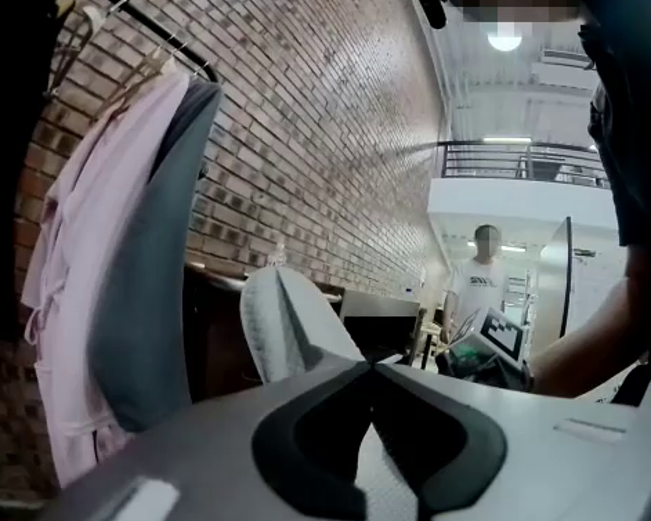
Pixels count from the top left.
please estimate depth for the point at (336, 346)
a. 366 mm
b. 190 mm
b
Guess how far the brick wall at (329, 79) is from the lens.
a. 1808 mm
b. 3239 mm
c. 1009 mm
c
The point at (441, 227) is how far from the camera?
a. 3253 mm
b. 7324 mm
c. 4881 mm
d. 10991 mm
a
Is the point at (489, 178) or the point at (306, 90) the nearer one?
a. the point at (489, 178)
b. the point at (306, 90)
b
